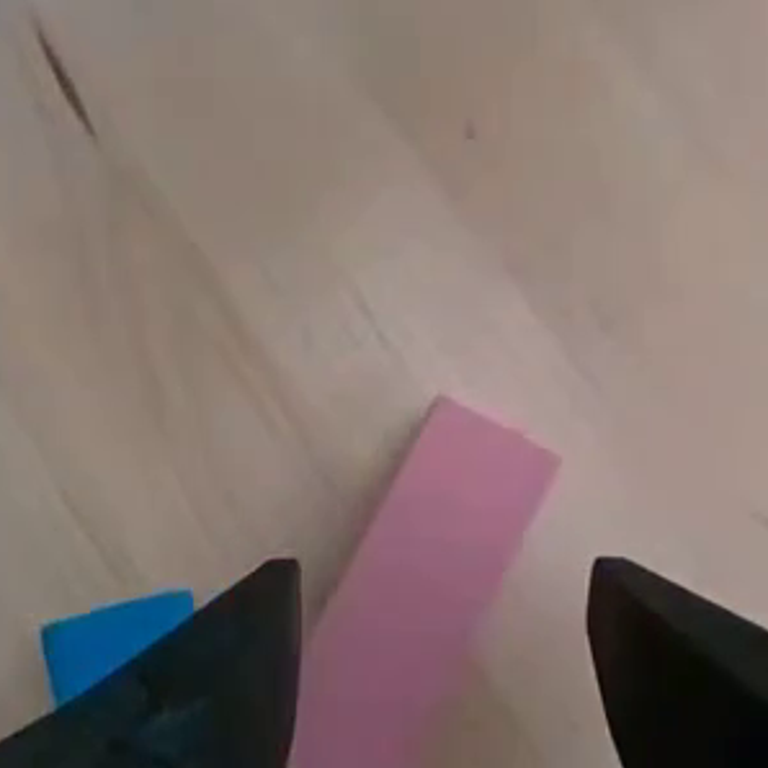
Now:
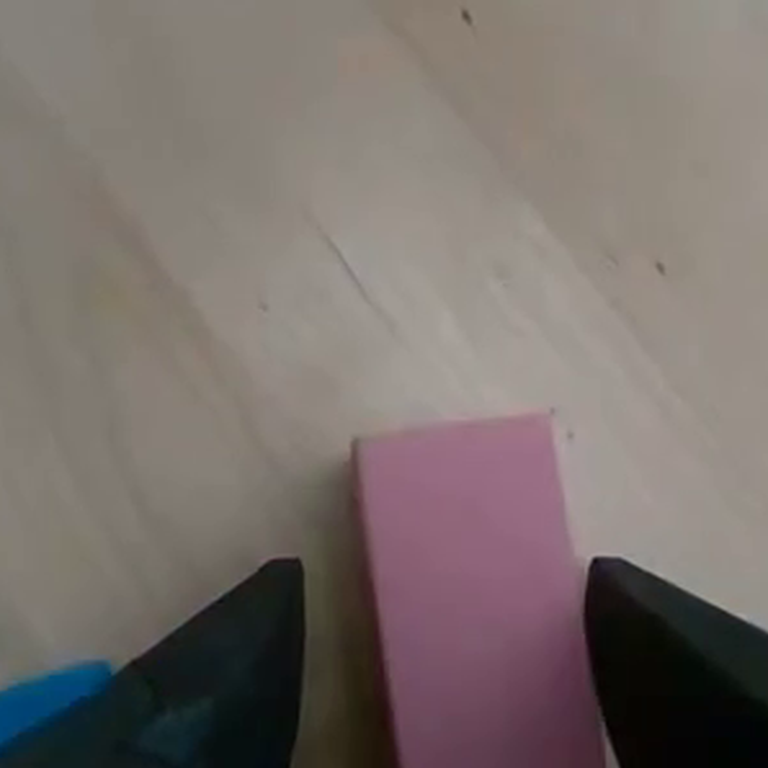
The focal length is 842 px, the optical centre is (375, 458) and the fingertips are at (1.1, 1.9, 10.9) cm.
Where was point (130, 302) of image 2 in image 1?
[214, 335]
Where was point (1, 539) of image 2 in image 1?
[119, 499]
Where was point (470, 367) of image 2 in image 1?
[459, 394]
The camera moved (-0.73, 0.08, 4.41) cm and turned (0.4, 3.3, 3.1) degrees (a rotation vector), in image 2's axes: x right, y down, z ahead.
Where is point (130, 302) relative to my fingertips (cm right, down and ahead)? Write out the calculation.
In image 1: (214, 335)
Lens distortion: small
Without the rotation = (214, 335) rotated by (-0.4, -3.3, -3.1) degrees = (157, 350)
Disparity in y = 350 - 302 = 48 px
Pixels from centre = 350 - 458 = -108 px
Depth = (focal length * move down - pixels from centre * move ahead) / disparity = (842 * 0.08 - (-108) * 4.41) / 48 = (67.36 - (-476.28)) / 48 = 543.64 / 48 = 11.3 cm
Right of the camera = (x - centre x) * depth / focal length = (130 - 375) * 11.3 / 842 = -3.3 cm
Down from the camera = (y - centre y) * depth / focal length = (302 - 458) * 11.3 / 842 = -2.1 cm
Offset = (right, down, depth) - fingertips = (-3.3, -2.1, 11.3) - (1.1, 1.9, 10.9) = (-4.4, -4.0, 0.4) cm
If I closed now, would that point be between the fingertips? no
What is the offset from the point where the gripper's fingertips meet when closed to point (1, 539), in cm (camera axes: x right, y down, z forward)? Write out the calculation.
In image 1: (119, 499)
Lens distortion: small
Without the rotation = (119, 499) rotated by (-0.4, -3.3, -3.1) degrees = (68, 521)
Disparity in x = 68 - 1 = 67 px
Pixels from centre = 68 - 375 = -307 px
Depth = (focal length * move right - pixels from centre * move ahead) / disparity = (842 * (-0.73) - (-307) * 4.41) / 67 = (-614.66 - (-1353.87)) / 67 = 739.21 / 67 = 11.0 cm
Right of the camera = (x - centre x) * depth / focal length = (1 - 375) * 11.0 / 842 = -4.9 cm
Down from the camera = (y - centre y) * depth / focal length = (539 - 458) * 11.0 / 842 = 1.1 cm
Offset = (right, down, depth) - fingertips = (-4.9, 1.1, 11.0) - (1.1, 1.9, 10.9) = (-6.0, -0.8, 0.1) cm
If I closed now, would that point be between the fingertips? no
